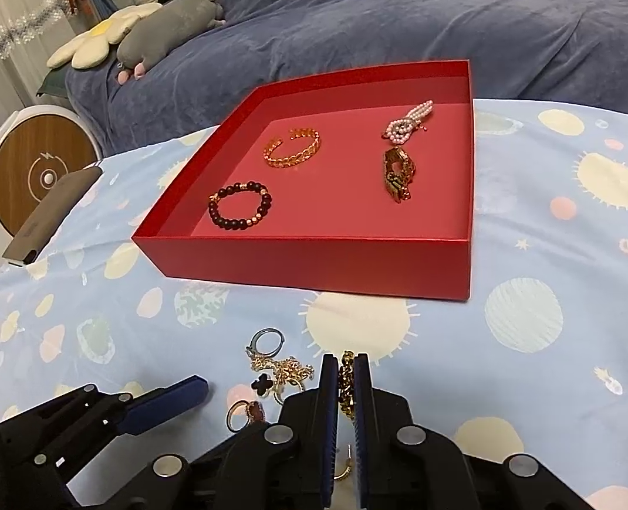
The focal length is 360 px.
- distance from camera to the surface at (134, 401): 0.165 metres
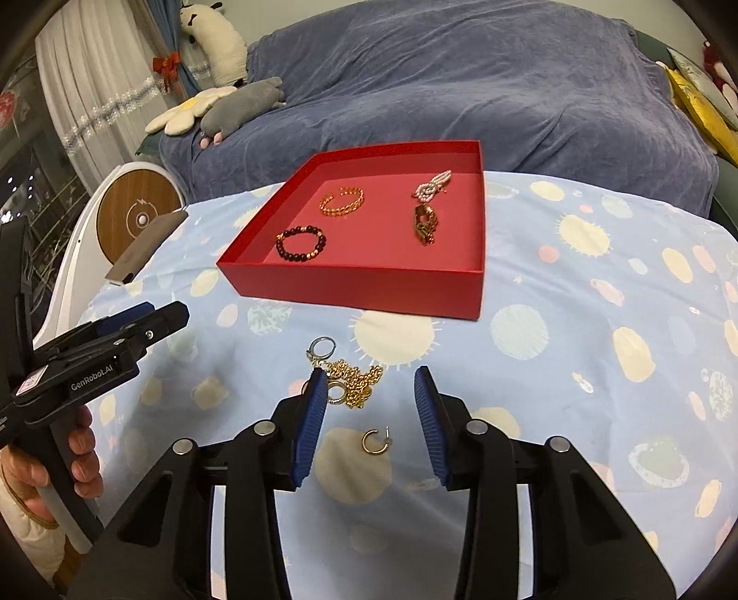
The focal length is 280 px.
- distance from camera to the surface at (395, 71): 0.840 metres
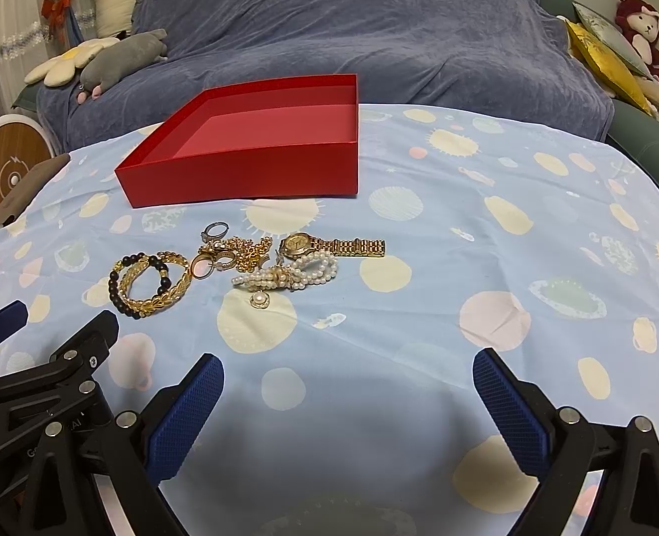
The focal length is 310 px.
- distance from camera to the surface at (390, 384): 0.153 metres
